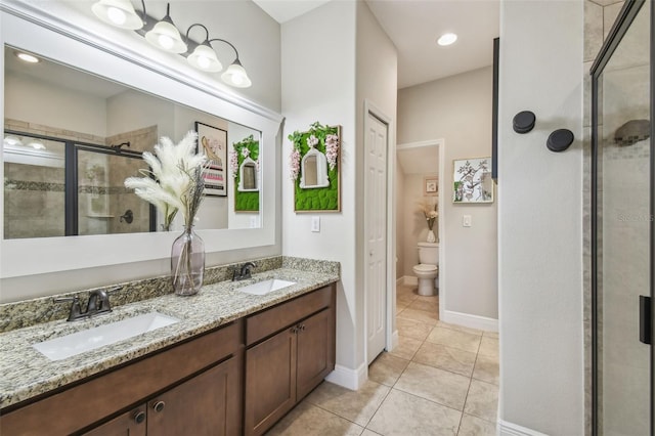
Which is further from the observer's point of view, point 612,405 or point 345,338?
point 345,338

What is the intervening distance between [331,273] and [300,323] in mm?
506

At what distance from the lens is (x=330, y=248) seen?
2.21 m

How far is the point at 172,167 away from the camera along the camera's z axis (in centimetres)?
150

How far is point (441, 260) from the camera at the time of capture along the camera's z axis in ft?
11.3

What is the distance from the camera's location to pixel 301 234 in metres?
2.35

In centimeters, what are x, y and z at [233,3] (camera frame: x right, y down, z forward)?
(-67, -153, 204)

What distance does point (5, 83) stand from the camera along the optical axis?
3.74 ft

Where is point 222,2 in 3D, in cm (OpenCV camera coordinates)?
(-72, -148, 196)

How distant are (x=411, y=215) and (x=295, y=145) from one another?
3236mm

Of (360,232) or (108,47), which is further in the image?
(360,232)

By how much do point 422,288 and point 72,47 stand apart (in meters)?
4.41

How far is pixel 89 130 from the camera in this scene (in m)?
1.38

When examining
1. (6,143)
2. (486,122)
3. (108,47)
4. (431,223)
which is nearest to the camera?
(6,143)

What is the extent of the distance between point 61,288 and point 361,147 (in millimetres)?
1920

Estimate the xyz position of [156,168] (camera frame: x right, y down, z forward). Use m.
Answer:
(-0.89, -0.26, 1.48)

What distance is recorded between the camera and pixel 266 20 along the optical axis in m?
2.32

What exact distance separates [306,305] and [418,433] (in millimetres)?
983

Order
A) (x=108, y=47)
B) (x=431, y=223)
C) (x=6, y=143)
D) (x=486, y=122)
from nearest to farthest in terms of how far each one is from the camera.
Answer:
(x=6, y=143) < (x=108, y=47) < (x=486, y=122) < (x=431, y=223)

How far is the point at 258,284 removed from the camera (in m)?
2.03

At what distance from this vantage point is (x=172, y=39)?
61.4 inches

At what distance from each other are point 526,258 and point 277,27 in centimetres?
254
